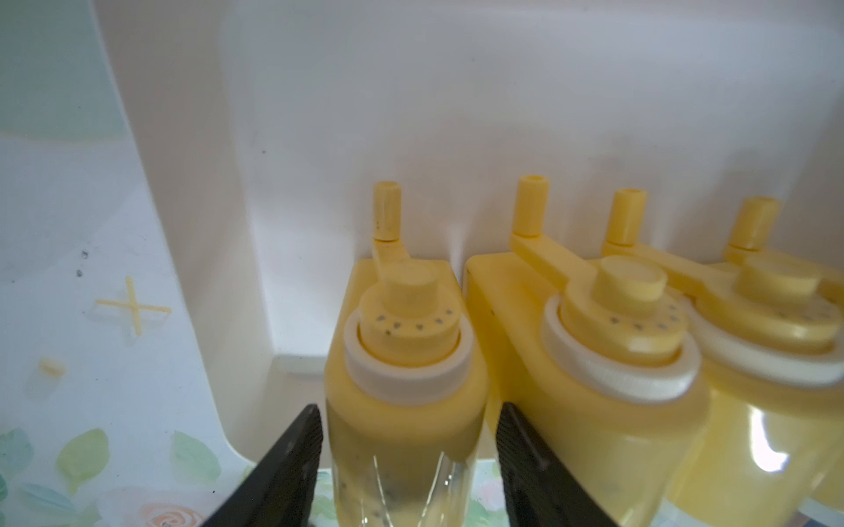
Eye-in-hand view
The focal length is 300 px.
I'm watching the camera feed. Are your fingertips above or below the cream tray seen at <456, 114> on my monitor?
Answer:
The fingertips appear below the cream tray seen at <456, 114> in the picture.
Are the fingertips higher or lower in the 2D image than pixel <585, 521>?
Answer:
In the 2D image, the fingertips appear higher than pixel <585, 521>.
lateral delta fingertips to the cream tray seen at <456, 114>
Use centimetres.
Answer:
That's 1.8 centimeters right.
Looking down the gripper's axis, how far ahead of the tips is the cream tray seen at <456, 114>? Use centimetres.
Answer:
Around 7.1 centimeters forward.
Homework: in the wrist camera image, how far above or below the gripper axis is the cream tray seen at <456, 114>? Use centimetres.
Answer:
Just 8.1 centimeters up.
